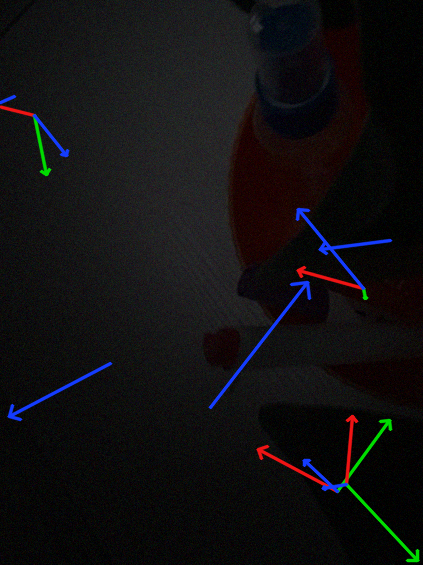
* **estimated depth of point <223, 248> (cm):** 29.2
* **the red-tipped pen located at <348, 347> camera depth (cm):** 15.1
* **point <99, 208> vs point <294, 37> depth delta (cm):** 19.2
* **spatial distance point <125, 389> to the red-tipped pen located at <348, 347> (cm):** 17.4
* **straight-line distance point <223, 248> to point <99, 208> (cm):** 7.9
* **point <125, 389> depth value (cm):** 29.7
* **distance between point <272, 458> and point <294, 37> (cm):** 20.4
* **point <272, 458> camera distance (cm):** 27.0
